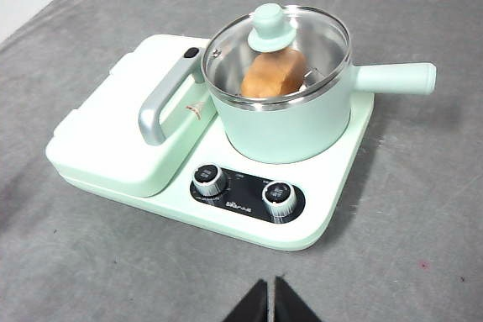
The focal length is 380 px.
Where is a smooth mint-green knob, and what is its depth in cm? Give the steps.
Pixel: (272, 34)
Opposite edges: (254, 27), (292, 27)
Size in pixels = 292 - 254 = 38 px
Physical size ≈ 4.0 cm
Depth = focal length × physical size / size in pixels = 380 × 4.0 / 38 = 40.0 cm
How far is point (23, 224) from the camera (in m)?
0.514
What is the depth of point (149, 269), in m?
0.441
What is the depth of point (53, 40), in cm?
79.5
